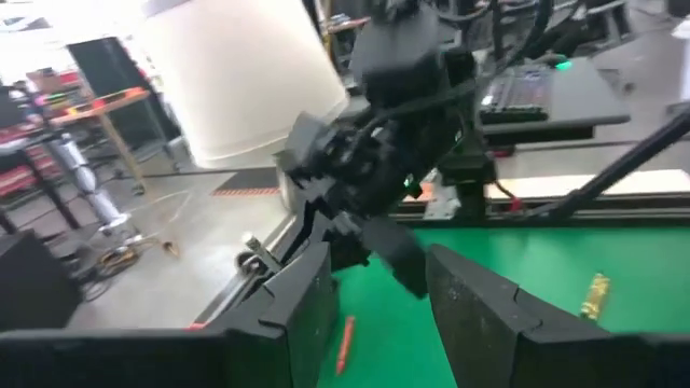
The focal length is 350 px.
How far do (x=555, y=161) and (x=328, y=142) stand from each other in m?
2.555

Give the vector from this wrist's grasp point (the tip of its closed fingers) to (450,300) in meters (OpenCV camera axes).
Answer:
(0.015, 0.006, -0.024)

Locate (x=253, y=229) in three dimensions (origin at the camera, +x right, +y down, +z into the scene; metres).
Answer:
(-0.704, 0.238, 2.611)

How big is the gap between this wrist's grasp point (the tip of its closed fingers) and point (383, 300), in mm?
449

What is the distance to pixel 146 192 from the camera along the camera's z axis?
12.895 ft

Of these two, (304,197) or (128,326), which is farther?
(128,326)

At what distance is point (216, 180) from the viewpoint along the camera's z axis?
3.742 metres

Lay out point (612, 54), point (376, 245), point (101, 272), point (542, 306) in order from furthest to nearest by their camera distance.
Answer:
point (612, 54) > point (101, 272) > point (376, 245) > point (542, 306)

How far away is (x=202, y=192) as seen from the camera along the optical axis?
3521 millimetres

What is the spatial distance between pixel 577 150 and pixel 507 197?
2.198 metres

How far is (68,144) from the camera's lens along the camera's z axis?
2.876m

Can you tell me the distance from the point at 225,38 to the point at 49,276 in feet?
8.173

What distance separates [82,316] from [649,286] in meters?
2.744

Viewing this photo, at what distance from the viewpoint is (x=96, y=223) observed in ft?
10.732

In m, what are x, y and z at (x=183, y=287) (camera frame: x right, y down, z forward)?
(-1.026, 0.562, 2.169)

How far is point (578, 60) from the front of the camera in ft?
3.765

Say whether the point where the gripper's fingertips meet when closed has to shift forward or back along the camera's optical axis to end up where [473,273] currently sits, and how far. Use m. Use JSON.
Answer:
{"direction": "back", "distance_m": 0.027}

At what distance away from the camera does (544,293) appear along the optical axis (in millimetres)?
472

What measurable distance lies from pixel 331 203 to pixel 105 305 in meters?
2.558

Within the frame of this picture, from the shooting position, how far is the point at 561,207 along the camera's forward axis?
1.858 feet

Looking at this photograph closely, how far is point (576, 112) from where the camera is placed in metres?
0.806

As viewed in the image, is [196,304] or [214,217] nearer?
[196,304]

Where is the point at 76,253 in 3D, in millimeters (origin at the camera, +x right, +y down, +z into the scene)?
(-2196, 457, 2787)

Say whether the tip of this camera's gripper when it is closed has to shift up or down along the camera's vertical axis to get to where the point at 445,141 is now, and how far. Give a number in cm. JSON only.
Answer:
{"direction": "up", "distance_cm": 6.5}

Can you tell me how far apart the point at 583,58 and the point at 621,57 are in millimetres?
2998

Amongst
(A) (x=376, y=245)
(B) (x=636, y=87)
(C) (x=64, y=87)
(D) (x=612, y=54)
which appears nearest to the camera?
(A) (x=376, y=245)
